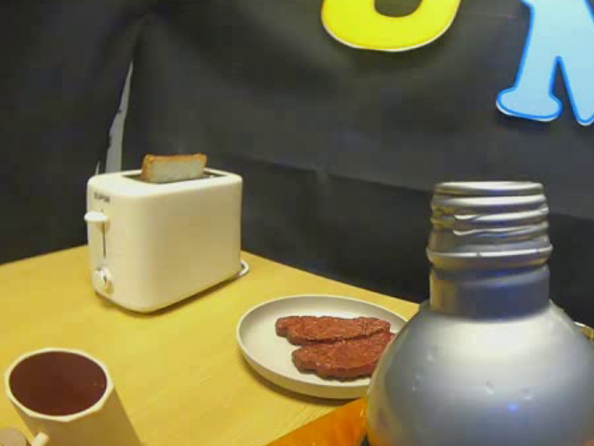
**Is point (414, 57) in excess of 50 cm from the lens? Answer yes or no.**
Yes

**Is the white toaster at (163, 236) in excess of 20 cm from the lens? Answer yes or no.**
Yes

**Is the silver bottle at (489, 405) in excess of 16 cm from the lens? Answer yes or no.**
No

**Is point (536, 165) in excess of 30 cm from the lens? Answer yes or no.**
Yes

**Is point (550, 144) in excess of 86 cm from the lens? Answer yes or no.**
No

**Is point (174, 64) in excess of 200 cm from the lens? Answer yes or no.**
No

